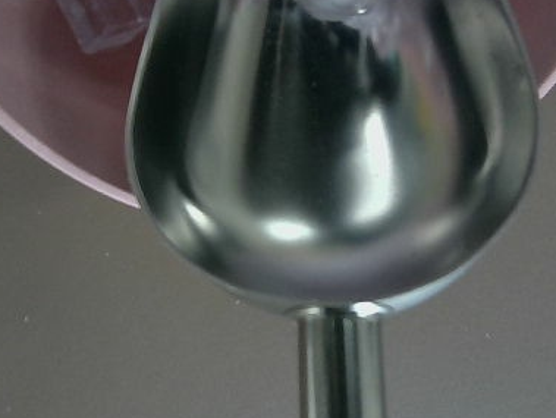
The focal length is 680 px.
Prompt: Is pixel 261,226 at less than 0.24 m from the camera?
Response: yes

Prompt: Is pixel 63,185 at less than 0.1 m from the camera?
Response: no

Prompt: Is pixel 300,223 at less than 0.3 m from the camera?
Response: yes

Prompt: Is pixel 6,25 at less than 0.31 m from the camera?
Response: yes

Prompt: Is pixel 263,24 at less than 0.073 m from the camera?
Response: no

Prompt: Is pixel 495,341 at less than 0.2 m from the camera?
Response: no

